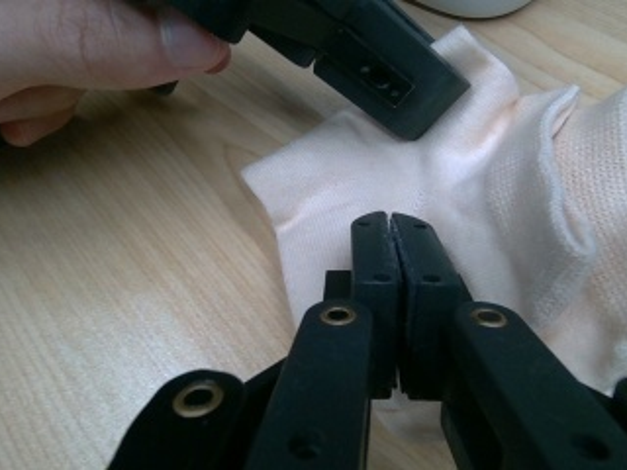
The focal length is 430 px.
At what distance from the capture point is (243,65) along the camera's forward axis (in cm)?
16.5

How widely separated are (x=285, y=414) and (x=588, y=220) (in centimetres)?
6.6

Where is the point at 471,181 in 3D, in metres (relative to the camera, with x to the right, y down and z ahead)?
(0.037, -0.013, 0.098)

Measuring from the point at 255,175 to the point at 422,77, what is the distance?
0.054 meters

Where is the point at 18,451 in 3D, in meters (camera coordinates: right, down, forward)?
(-0.072, 0.053, 0.111)

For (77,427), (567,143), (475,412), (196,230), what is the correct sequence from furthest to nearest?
(196,230)
(77,427)
(567,143)
(475,412)

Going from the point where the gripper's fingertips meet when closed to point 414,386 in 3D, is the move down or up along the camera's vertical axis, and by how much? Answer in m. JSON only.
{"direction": "down", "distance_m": 0.021}

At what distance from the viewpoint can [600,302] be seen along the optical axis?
7.8 cm

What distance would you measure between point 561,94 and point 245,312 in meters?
0.095

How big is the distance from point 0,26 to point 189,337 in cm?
8.0

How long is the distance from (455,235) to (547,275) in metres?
0.023

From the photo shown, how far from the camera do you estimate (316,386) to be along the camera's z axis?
0.054 meters

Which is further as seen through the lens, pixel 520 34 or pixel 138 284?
pixel 520 34

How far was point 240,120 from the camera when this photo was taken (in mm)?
152

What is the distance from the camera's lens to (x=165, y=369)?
114mm

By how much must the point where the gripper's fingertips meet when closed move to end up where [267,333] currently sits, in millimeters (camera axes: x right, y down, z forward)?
(-31, 20, 3)

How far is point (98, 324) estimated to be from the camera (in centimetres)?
12.4

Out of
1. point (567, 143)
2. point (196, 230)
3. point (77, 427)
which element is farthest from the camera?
point (196, 230)

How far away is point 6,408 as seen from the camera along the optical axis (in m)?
0.116

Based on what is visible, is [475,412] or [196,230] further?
[196,230]

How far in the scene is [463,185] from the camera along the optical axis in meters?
0.099

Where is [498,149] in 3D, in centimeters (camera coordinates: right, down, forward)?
(4.5, -2.1, 10.0)

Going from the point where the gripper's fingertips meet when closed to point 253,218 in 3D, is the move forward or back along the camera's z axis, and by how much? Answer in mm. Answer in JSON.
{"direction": "forward", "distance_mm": 21}

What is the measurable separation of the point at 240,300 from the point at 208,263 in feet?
0.052

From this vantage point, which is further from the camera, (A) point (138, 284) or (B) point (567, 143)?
(A) point (138, 284)

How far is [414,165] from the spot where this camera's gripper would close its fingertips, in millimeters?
29

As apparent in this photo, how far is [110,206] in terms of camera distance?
0.142 m
